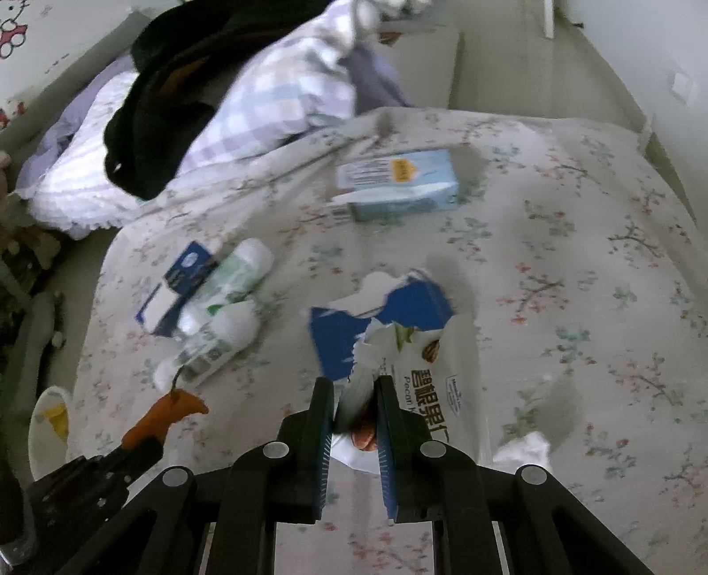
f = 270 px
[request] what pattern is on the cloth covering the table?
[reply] small floral sprigs
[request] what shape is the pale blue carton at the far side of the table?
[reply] rectangular box
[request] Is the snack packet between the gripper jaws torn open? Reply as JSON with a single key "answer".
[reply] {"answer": "yes"}
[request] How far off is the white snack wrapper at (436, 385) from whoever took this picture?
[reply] I'd estimate 12.5 cm.
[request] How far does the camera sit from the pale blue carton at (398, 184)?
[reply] It's roughly 23.4 cm from the lens.
